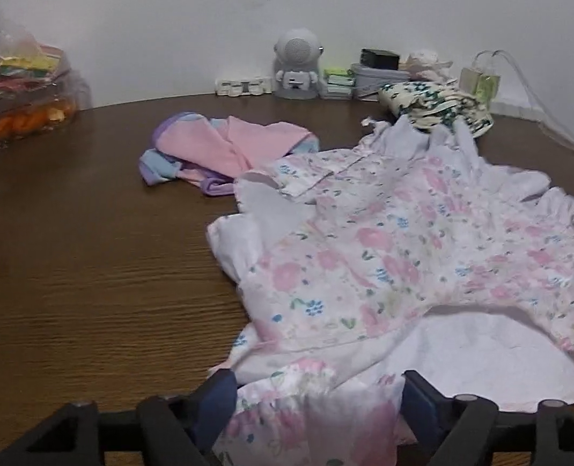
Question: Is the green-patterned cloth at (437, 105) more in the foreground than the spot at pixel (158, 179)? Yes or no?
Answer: no

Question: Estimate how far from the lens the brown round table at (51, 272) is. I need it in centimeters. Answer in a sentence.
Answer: It's about 29.0 cm away.

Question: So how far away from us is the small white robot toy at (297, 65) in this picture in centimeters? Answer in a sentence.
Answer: That's 68.9 cm.

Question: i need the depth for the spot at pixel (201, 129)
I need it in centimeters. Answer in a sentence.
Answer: The camera is 40.9 cm from the spot at pixel (201, 129).

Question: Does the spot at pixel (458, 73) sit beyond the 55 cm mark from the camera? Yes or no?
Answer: yes

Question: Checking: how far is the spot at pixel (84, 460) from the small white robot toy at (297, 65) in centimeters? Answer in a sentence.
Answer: It comes to 72.2 cm.

